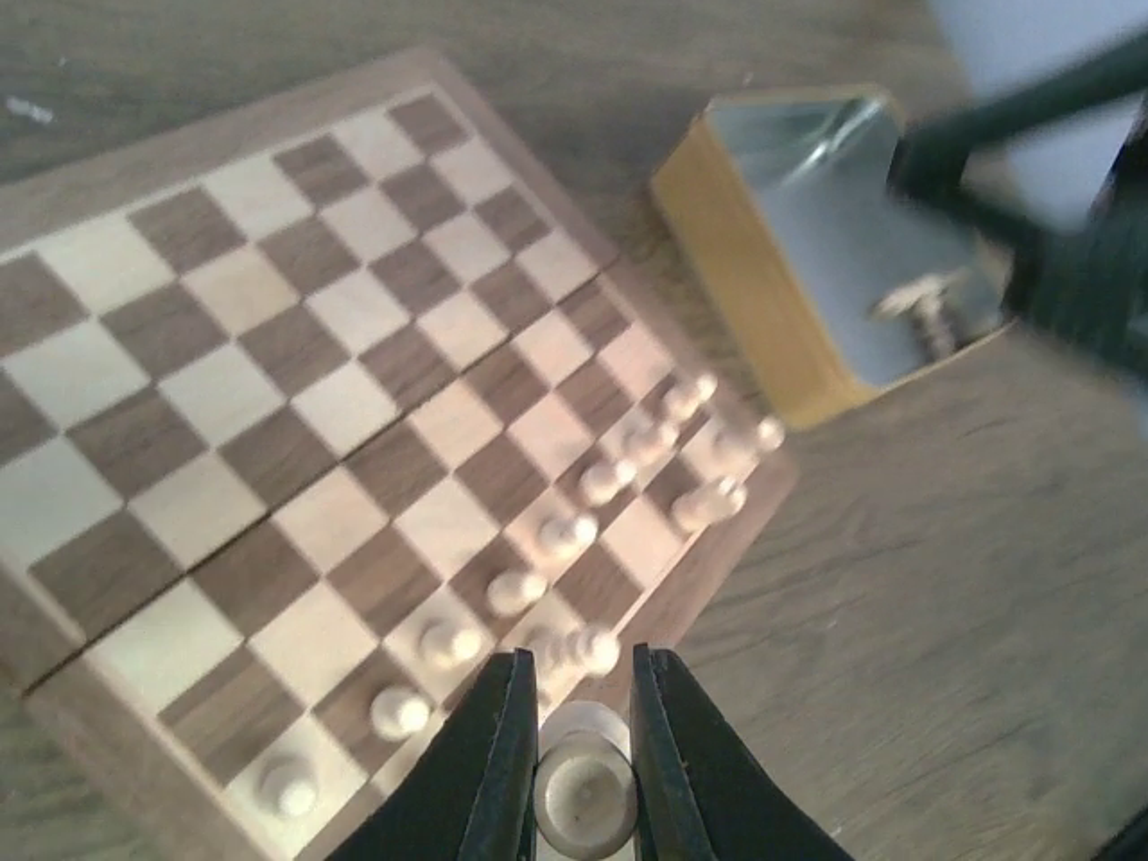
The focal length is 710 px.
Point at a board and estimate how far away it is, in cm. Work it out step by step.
Location: (313, 377)
Opposite edges: (43, 627), (626, 267)
Size in pixels = √((626 - 43)² + (627 - 267)²) = 685 px
Real size ≈ 26.9 cm
Distance = focal length · real size / size in pixels = 710 · 26.9 / 685 = 27.9 cm
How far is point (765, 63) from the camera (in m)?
0.520
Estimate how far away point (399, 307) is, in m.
0.288
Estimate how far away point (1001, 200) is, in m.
0.150
